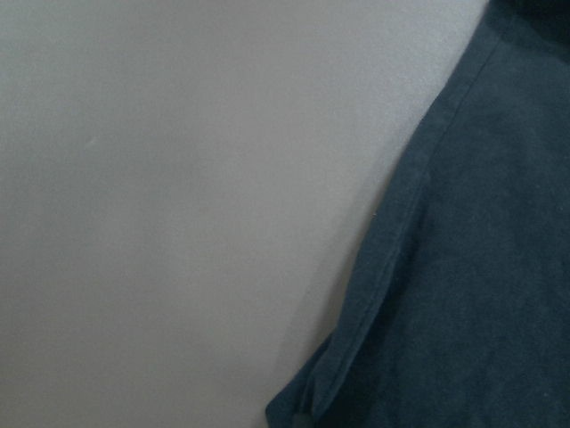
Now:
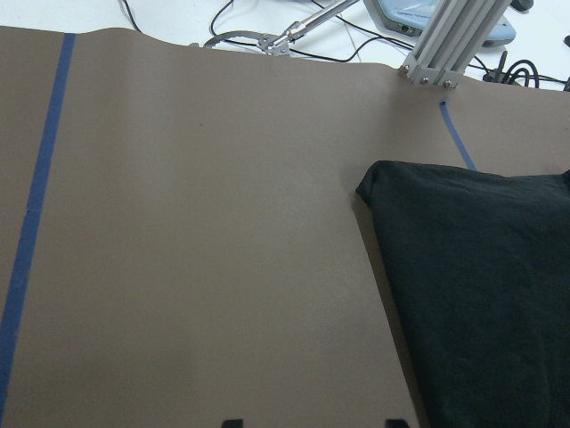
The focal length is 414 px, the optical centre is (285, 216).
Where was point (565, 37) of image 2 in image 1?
out of view
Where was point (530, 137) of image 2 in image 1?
out of view
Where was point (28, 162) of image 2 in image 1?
out of view
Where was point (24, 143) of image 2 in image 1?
out of view
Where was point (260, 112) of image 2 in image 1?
out of view
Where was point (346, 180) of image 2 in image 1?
out of view
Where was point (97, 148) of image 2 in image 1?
out of view
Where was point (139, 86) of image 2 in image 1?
out of view
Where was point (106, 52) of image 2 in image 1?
out of view
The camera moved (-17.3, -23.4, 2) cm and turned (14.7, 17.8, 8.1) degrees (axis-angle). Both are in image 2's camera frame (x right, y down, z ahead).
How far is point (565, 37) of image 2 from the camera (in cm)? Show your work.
Same point in image 1: out of view, so can't triangulate
Depth ≈ 97.7 cm
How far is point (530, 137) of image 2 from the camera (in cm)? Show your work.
Same point in image 1: out of view, so can't triangulate
Depth ≈ 49.8 cm
